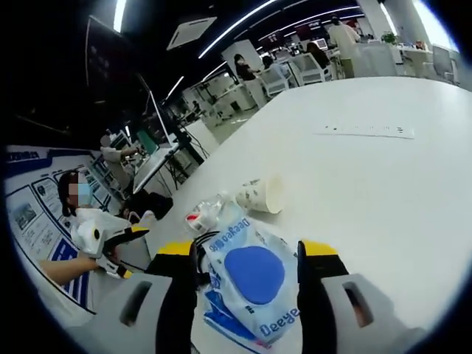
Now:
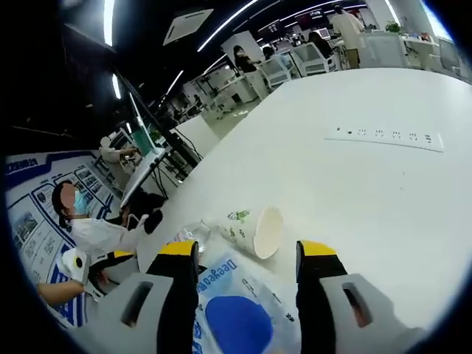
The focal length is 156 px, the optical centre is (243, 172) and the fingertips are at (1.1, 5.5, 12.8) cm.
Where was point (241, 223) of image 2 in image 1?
[255, 186]
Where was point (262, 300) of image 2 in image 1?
[272, 246]
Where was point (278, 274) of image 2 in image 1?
[283, 229]
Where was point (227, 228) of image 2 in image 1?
[242, 193]
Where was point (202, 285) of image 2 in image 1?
[220, 242]
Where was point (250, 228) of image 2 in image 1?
[262, 188]
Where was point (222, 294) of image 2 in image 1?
[239, 246]
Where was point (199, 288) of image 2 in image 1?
[216, 246]
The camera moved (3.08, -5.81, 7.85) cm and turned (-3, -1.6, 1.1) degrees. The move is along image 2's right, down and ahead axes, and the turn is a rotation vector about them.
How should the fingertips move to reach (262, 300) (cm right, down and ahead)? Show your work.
Match in image 1: (272, 246)
Lens distortion: too large to triangulate
Estimated depth ≈ 14.3 cm
Right of the camera ≈ 2.3 cm
Down from the camera ≈ 15.8 cm
From the fingertips = (right, down, depth) - fingertips = (2.3, 15.8, 14.3) - (1.1, 5.5, 12.8) = (1.2, 10.3, 1.5) cm
Is that point where the fingertips would close? no
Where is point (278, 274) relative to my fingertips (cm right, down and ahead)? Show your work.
Match in image 1: (283, 229)
Lens distortion: too large to triangulate
Estimated depth ≈ 17.5 cm
Right of the camera ≈ 4.7 cm
Down from the camera ≈ 13.9 cm
From the fingertips = (right, down, depth) - fingertips = (4.7, 13.9, 17.5) - (1.1, 5.5, 12.8) = (3.6, 8.4, 4.7) cm
Is that point where the fingertips would close? no
